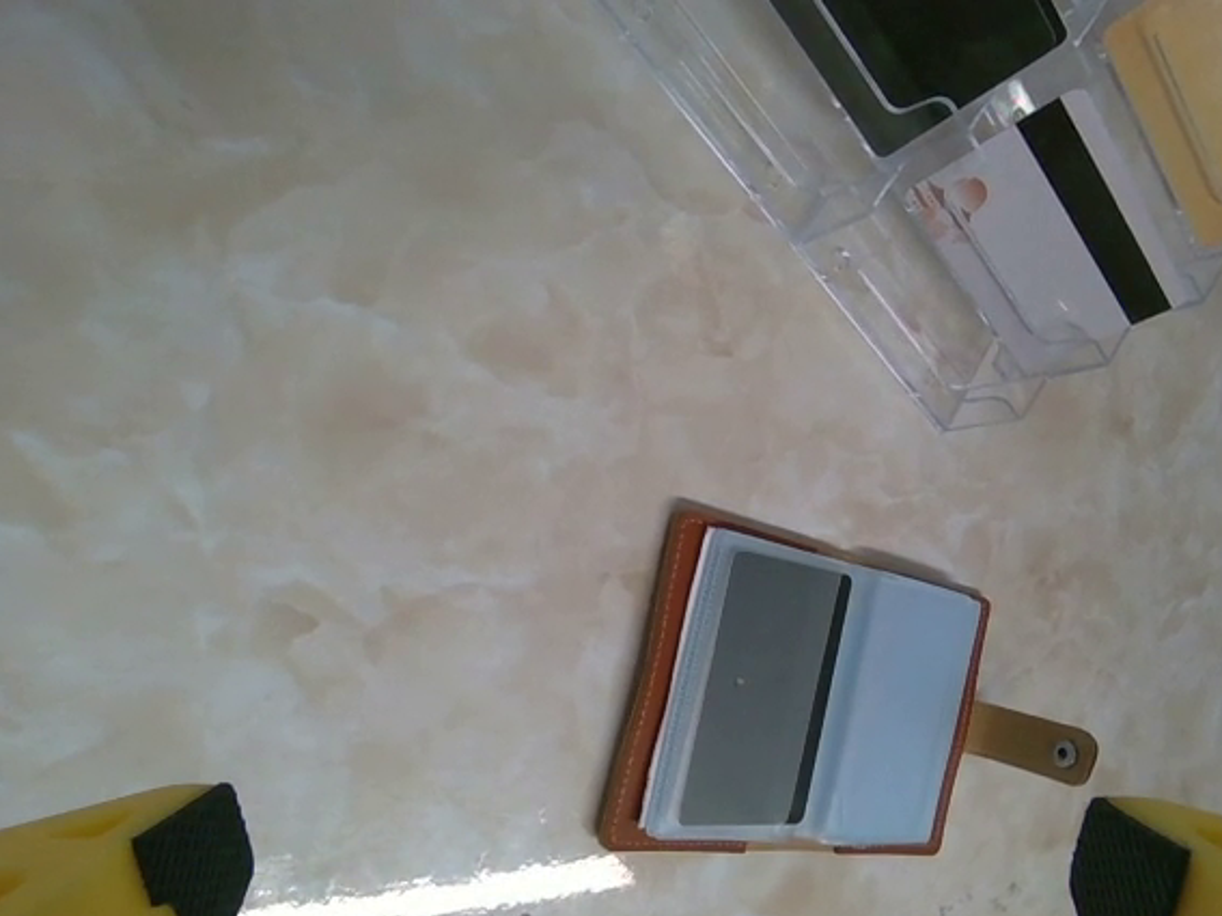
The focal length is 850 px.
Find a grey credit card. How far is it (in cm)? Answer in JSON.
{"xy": [757, 688], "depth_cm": 26.8}
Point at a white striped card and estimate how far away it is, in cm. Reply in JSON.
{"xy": [1057, 216], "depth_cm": 25.9}
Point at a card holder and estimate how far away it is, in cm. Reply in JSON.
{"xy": [919, 688], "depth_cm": 31.2}
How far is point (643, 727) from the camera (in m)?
0.250
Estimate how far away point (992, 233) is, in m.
0.266
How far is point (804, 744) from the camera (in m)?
0.282
